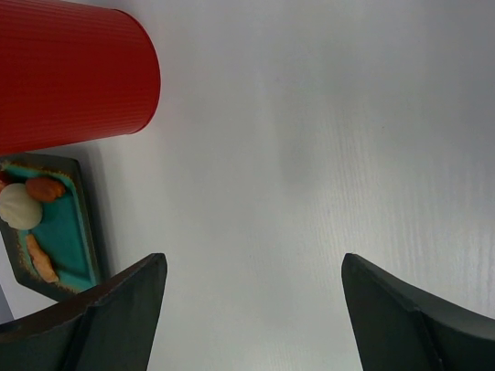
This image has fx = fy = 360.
Judging by the image, how wide do you think the cream-white ball located at column 20, row 211 is? Answer in centimetres. Return JSON.
Answer: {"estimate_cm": 5.6}
What is the distance between the camera and the cream-white ball located at column 20, row 211? Answer in centimetres. Return JSON.
Answer: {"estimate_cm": 42.9}
